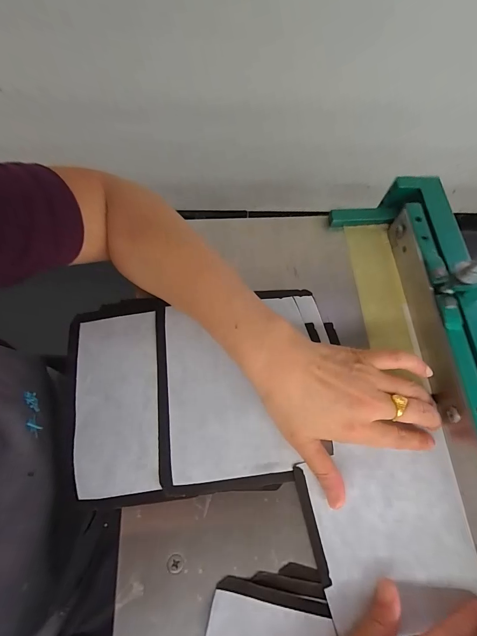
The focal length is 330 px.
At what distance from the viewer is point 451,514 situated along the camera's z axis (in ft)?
0.831

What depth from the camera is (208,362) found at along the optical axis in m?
0.289

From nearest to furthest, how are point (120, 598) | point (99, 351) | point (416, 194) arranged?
1. point (120, 598)
2. point (99, 351)
3. point (416, 194)

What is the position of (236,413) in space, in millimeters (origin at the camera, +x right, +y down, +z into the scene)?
(-2, 79, 270)

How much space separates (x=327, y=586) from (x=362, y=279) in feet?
0.858

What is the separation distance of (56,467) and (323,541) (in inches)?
8.65

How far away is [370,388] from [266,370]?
0.260 ft

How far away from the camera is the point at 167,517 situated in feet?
0.813

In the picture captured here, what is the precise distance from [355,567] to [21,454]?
0.258m

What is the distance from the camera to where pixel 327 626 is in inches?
8.79

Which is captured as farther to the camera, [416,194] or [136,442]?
[416,194]

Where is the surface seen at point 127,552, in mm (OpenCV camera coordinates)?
(-82, 173, 241)

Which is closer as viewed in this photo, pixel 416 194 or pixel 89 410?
pixel 89 410

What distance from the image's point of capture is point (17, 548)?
0.726 ft

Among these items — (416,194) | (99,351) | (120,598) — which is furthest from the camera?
(416,194)

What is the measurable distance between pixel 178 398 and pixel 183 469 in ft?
0.182

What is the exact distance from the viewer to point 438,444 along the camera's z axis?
27.4 cm

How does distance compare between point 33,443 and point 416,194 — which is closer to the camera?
point 33,443

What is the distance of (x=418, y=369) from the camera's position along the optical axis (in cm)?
25.2

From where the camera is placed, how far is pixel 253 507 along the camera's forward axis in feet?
0.835

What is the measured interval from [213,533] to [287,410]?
0.357 feet

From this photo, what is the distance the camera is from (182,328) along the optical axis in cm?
30.7

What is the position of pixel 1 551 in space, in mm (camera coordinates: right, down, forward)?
(-153, 151, 210)
